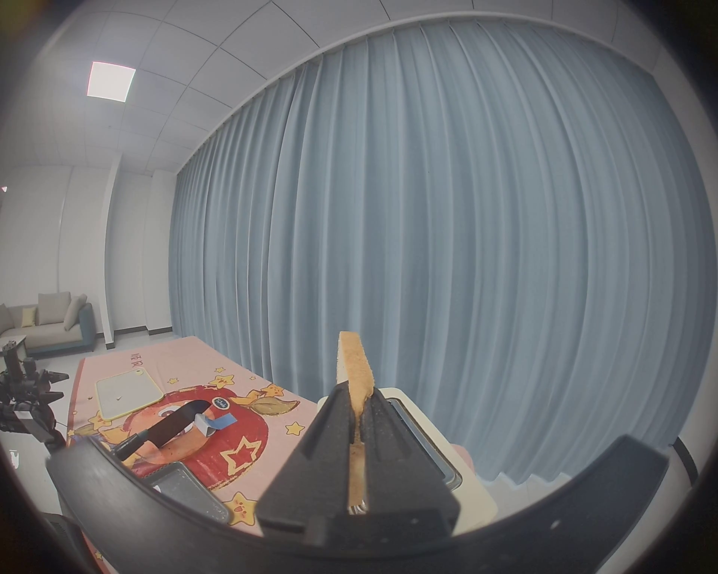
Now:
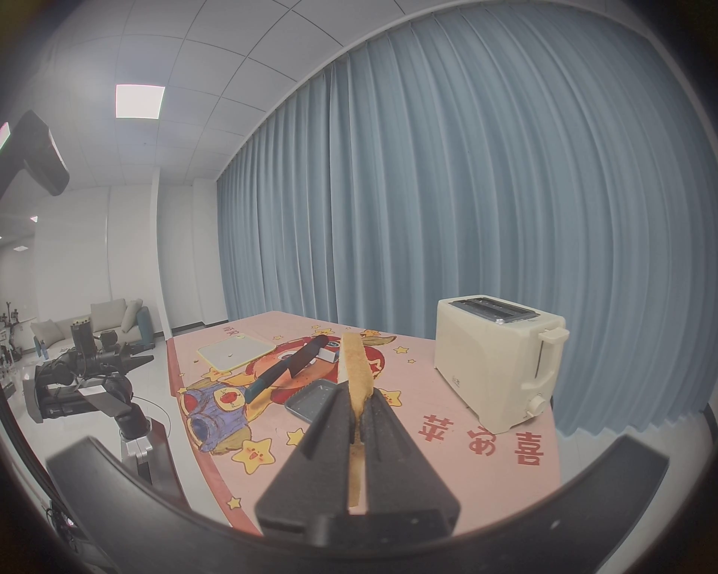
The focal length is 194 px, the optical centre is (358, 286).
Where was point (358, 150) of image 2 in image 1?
[308, 159]
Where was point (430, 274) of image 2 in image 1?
[369, 310]
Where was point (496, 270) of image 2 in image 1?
[444, 313]
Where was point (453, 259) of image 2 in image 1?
[396, 296]
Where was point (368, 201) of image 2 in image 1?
[311, 218]
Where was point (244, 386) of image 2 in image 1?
[115, 445]
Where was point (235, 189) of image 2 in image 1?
[191, 187]
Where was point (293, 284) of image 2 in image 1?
[230, 301]
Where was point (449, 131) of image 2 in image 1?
[408, 146]
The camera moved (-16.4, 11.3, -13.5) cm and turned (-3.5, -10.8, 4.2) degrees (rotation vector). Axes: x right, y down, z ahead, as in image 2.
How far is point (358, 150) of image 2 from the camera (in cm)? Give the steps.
Same point in image 1: (308, 159)
Lens distortion: too large to triangulate
Estimated depth ≈ 114.6 cm
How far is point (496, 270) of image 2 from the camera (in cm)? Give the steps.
Same point in image 1: (444, 313)
Lens distortion: too large to triangulate
Estimated depth ≈ 80.9 cm
